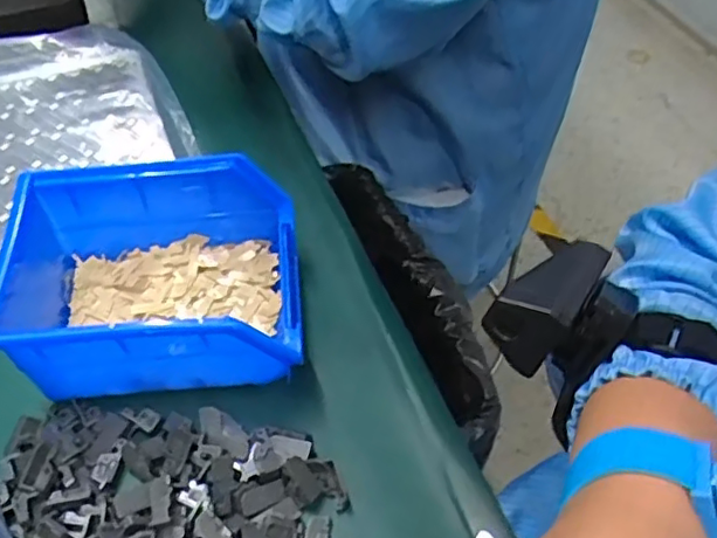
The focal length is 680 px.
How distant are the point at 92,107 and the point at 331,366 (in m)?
0.26

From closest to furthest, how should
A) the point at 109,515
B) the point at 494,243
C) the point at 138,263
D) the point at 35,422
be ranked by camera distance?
1. the point at 109,515
2. the point at 35,422
3. the point at 138,263
4. the point at 494,243

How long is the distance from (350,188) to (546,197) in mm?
901

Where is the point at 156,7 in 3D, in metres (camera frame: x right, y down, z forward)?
(-0.180, -0.232, 0.596)

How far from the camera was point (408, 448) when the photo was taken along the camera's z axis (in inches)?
12.72

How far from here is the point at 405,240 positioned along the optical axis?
0.60 meters

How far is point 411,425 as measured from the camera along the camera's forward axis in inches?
12.95

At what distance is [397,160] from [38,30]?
13.09 inches

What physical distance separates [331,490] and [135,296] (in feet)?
0.49

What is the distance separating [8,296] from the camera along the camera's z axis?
1.017 ft

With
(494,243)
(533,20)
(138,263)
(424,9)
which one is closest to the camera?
(138,263)

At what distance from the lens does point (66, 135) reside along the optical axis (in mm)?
448

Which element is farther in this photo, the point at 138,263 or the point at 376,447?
the point at 138,263

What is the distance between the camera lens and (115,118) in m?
0.46

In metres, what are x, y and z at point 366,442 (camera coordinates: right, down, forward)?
(0.004, 0.084, 0.331)

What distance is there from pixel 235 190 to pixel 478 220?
39.8cm

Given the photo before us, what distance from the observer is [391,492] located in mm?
314

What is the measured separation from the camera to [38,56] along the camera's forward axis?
0.49 m

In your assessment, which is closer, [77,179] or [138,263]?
[77,179]

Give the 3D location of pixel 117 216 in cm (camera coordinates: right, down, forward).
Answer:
(-13.3, -2.9, 37.0)

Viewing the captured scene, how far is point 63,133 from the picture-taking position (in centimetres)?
44.9

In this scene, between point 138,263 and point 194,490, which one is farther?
point 138,263

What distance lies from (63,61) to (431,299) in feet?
1.10
